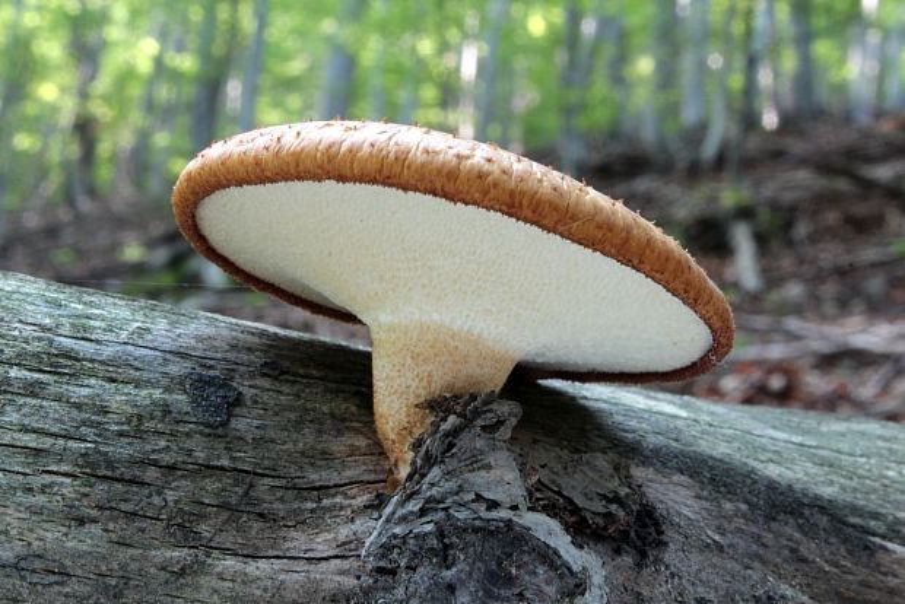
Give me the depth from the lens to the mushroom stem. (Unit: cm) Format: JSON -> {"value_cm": 16.9}
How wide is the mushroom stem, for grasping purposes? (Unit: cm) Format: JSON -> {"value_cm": 1.5}
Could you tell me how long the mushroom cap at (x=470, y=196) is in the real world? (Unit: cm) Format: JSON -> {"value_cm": 7.1}
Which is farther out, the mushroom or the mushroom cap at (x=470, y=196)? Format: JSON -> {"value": "mushroom"}
